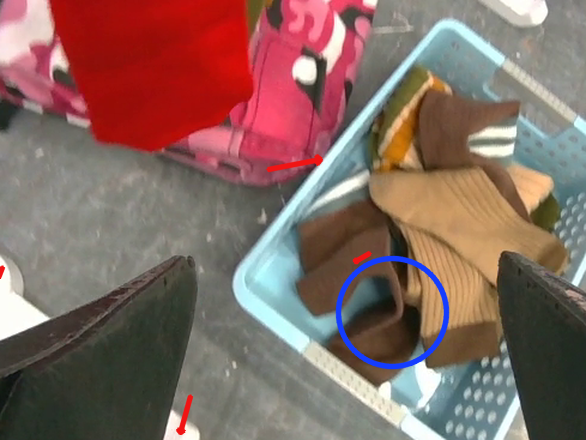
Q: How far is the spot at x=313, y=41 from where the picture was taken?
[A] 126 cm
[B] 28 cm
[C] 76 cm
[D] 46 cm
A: D
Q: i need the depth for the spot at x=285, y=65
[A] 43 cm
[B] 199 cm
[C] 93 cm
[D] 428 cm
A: A
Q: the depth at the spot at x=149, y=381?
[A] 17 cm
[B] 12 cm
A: B
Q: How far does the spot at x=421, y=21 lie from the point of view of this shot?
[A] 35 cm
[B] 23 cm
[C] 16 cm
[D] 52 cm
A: D
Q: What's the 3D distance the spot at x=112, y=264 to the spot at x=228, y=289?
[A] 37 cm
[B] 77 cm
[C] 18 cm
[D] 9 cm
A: D
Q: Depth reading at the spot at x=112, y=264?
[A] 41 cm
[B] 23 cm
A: A
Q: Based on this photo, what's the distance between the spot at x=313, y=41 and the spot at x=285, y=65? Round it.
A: 5 cm
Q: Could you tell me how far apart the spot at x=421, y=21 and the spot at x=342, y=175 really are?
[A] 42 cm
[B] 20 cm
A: B
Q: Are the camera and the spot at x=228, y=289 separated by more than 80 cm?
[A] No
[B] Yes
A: A
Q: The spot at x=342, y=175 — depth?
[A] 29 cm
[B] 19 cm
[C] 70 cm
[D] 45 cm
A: D
